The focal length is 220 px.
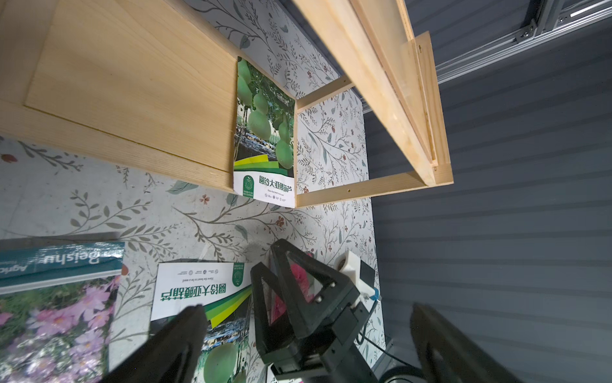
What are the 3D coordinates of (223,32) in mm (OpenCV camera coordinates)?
(-113, -203, 298)

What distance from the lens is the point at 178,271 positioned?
0.690 feet

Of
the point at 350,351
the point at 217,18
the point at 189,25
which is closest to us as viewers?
the point at 350,351

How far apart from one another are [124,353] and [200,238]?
101 millimetres

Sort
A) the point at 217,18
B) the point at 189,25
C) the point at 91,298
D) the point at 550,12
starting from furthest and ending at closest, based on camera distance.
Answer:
the point at 550,12 > the point at 217,18 > the point at 189,25 > the point at 91,298

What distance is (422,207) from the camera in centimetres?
64.1

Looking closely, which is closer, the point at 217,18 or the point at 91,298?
the point at 91,298

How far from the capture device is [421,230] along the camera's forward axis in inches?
24.95

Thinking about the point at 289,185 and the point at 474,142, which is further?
the point at 474,142

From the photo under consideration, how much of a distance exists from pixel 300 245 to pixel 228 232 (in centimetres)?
14.0

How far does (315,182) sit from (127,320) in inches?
12.82

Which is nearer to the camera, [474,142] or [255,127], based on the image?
[255,127]

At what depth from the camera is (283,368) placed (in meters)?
0.210

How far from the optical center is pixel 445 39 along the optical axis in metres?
0.562

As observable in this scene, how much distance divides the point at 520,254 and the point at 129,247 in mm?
728

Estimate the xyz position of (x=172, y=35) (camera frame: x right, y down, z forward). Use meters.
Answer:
(-0.134, -0.146, 0.219)

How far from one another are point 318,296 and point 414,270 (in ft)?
1.763

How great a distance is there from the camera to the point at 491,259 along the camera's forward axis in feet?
1.756

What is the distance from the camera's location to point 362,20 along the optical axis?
0.261 feet

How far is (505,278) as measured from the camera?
20.30 inches

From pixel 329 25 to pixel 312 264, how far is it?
0.636ft

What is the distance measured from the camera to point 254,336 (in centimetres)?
27.3

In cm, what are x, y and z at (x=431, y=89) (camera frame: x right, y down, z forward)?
(14.3, -10.8, 25.0)
